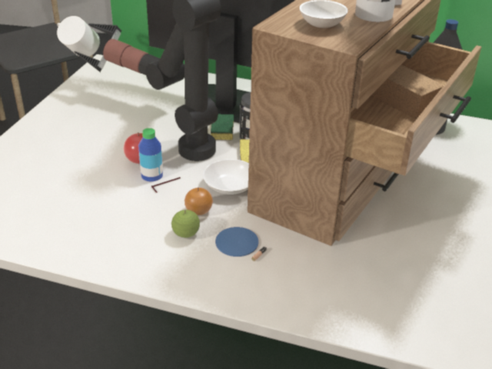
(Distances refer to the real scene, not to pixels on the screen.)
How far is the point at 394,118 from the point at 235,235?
1.417 ft

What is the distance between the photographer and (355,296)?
1.316 m

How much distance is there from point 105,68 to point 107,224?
0.787 m

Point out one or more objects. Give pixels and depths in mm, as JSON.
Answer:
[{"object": "mug", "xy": [78, 35], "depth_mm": 1832}, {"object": "sponge", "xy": [223, 127], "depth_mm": 1771}]

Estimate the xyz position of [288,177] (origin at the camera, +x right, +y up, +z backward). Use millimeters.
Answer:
(91, 14, -1401)

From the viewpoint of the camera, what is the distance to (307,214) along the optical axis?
56.08 inches

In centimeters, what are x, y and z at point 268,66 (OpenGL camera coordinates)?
(4.4, 23.0, -128.2)

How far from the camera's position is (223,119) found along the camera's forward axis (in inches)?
71.12

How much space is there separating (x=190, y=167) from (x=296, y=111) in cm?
44.7

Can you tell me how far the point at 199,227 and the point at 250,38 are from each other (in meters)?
0.604

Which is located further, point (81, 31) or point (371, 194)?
point (81, 31)

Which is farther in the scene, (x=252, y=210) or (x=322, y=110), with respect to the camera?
(x=252, y=210)

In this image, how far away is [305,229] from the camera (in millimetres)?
1451

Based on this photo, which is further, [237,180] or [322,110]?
[237,180]

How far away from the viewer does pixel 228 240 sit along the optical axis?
143.8 cm

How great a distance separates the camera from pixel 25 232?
1.449 m

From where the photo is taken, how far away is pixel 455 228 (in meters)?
1.494

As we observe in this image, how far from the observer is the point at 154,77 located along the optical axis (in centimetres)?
176.9
